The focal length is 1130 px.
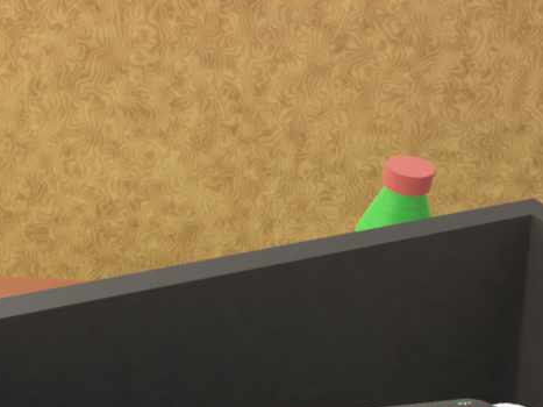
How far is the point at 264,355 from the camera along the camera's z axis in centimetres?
48.6

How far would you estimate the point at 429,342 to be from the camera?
53.9 centimetres

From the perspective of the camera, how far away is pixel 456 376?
1.844ft

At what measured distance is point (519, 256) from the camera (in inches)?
21.36

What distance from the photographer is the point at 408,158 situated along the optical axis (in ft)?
2.354

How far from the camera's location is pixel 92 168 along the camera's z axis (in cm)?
101.9

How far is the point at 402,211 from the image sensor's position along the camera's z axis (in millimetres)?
705

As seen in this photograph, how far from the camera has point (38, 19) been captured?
950 millimetres

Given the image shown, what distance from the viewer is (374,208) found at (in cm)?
71.6
